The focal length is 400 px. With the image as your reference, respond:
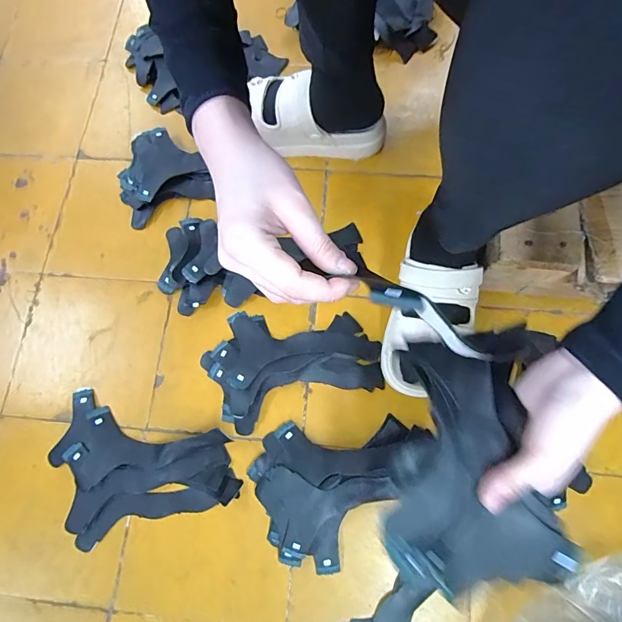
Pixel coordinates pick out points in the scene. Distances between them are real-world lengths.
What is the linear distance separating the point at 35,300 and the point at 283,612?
515mm

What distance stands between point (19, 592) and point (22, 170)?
575mm

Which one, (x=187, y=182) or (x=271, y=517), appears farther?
(x=187, y=182)

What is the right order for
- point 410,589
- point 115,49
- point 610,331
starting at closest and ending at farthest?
point 610,331, point 410,589, point 115,49

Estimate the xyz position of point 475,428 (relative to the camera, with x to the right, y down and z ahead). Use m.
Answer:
(0.126, 0.090, 0.308)

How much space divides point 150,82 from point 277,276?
1.953 ft

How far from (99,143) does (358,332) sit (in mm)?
505

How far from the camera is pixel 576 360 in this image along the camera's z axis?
292 millimetres

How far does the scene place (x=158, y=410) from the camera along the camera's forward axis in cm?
51.4

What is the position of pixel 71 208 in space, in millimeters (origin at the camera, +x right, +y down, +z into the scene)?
(-360, -154, 605)

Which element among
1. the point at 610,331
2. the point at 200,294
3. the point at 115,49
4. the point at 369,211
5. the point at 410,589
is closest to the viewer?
the point at 610,331

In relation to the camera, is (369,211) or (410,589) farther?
(369,211)

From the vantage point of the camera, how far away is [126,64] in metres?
0.674

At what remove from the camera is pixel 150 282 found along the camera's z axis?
1.842 feet

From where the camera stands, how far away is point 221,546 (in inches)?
18.15

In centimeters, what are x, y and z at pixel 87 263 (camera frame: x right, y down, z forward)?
(-32.2, -6.9, 57.8)

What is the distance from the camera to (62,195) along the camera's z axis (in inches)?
24.01

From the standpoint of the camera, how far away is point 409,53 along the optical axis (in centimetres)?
65.2

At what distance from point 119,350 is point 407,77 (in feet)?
1.990

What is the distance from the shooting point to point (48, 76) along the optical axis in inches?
26.63

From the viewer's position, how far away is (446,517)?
11.57 inches
